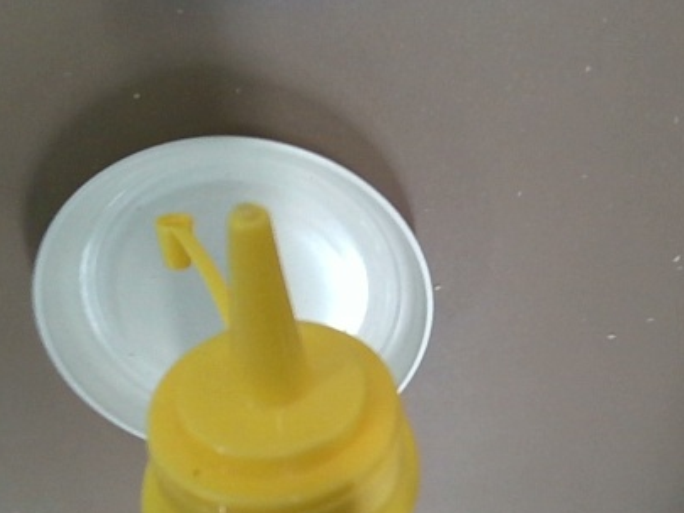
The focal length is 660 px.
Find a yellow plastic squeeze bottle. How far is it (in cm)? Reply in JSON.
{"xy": [281, 481], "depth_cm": 9.4}
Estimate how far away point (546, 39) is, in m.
0.285
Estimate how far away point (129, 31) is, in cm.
26.6
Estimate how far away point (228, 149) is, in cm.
27.8
